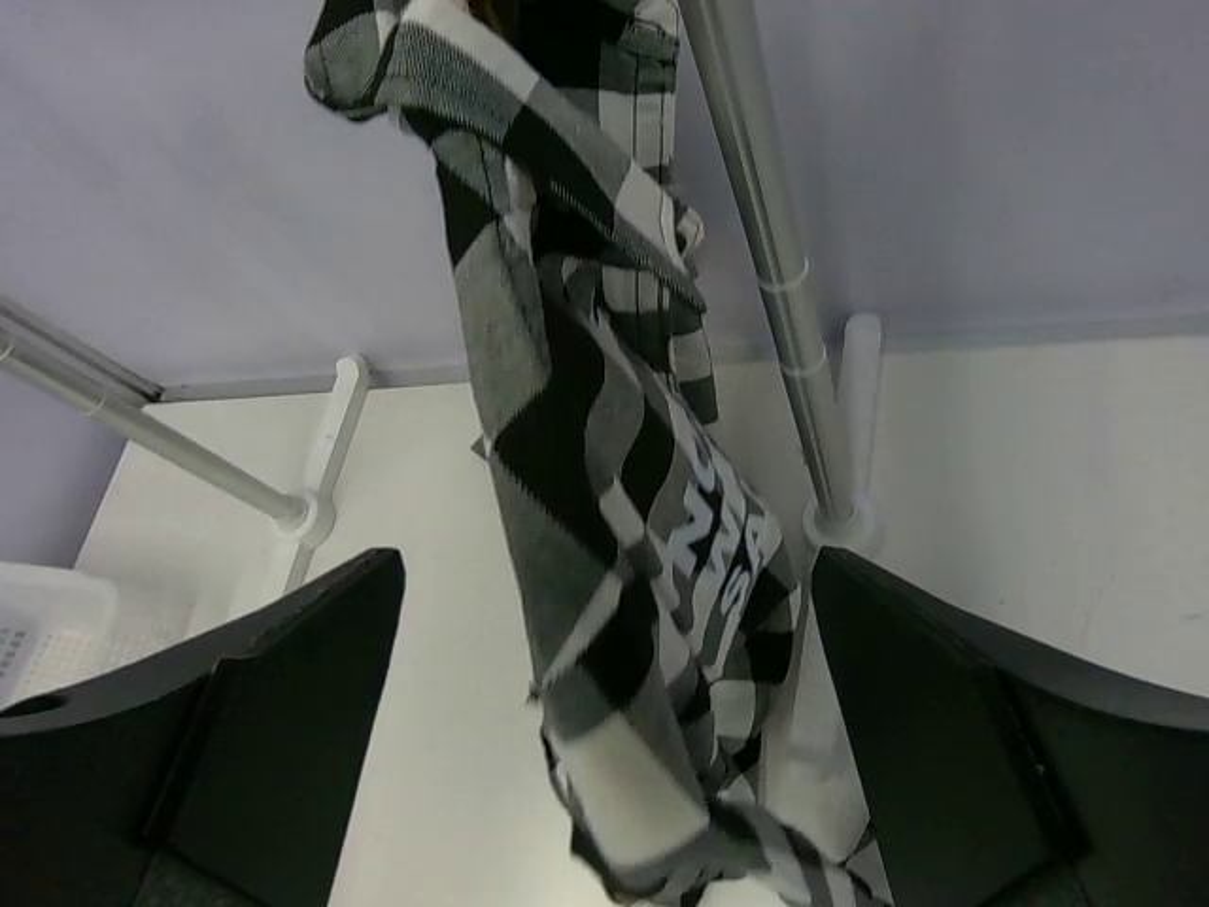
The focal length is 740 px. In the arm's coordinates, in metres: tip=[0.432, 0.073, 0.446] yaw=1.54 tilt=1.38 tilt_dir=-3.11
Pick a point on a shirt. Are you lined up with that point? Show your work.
Shirt: pixel (605, 492)
Going straight down, the gripper lands at: (635, 592)
Offset right in the picture ≈ -0.008 m
Offset up in the picture ≈ 0.028 m
Picture right, in the arm's axes = (cos(yaw), sin(yaw)) = (cos(1.54), sin(1.54)) = (0.031, 1.000)
Picture up, in the arm's axes = (-sin(yaw), cos(yaw)) = (-1.000, 0.031)
Move = offset right * picture right + offset up * picture up = -0.008 * (0.031, 1.000) + 0.028 * (-1.000, 0.031) = (-0.028, -0.007) m
Goal = tip + move = (0.432, 0.073) + (-0.028, -0.007) = (0.404, 0.066) m
Distance to move = sqrt((-0.028)^2 + (-0.007)^2) = 0.029 m
Lined up (within 0.02 m)? 0.029 >= 0.02, so no
